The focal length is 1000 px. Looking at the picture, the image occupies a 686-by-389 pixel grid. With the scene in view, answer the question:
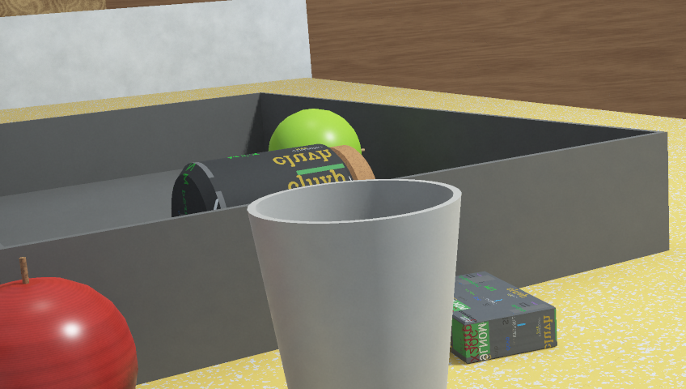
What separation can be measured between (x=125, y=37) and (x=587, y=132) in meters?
1.678

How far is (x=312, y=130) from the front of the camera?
80.0 centimetres

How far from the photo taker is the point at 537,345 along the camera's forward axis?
474 mm

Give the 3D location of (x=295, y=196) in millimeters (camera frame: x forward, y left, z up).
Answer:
(406, 19, -1)

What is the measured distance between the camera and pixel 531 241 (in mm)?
576

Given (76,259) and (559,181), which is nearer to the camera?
(76,259)

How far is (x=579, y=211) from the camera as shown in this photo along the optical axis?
59.0cm

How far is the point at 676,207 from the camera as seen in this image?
0.745 meters

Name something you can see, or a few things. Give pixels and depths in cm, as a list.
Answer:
- box (497, 319): 46.5 cm

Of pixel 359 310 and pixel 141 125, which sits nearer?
pixel 359 310

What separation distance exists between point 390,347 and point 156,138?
76.5cm

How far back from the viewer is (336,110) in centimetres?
97.8

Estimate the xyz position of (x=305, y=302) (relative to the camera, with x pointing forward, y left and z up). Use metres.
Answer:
(0.353, 0.013, -0.038)

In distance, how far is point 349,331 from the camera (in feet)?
1.151

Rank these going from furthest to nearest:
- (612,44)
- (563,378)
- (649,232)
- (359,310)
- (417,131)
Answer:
1. (612,44)
2. (417,131)
3. (649,232)
4. (563,378)
5. (359,310)

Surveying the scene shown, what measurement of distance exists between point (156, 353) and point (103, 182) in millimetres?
600

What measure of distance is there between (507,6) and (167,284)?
3.039 metres

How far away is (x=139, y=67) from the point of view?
2.216 meters
